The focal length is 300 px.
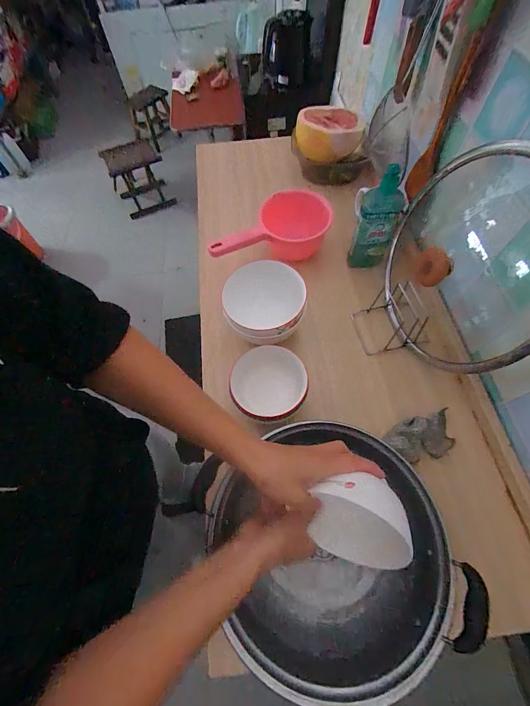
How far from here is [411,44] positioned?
1.814 ft

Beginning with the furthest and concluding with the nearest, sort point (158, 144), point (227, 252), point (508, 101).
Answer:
point (158, 144) > point (227, 252) > point (508, 101)

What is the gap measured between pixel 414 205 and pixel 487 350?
279 millimetres

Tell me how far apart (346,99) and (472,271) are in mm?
756

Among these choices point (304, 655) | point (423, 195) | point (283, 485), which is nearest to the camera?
point (283, 485)

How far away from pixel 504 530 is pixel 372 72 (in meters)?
1.097

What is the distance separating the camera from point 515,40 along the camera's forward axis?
1.266 feet

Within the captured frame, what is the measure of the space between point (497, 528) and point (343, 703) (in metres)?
0.348

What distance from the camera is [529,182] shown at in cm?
49.1

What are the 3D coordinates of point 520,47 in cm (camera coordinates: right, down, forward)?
(32.3, -38.7, 38.4)

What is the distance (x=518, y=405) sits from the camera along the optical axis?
45.7 cm

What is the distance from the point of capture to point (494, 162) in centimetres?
48.6

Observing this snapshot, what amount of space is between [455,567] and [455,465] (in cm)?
23.2

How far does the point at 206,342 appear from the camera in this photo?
25.49 inches

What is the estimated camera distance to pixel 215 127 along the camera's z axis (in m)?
1.452

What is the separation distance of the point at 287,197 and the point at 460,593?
27.95 inches

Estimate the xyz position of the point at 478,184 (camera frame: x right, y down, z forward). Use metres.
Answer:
(0.372, -0.294, 0.528)

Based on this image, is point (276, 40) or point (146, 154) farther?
point (146, 154)

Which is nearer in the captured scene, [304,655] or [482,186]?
[304,655]

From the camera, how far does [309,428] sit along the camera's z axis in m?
0.420

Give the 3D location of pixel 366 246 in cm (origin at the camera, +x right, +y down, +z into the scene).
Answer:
(21.2, -22.2, 63.4)

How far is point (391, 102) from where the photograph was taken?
60.8cm

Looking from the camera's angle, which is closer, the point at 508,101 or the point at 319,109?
the point at 508,101
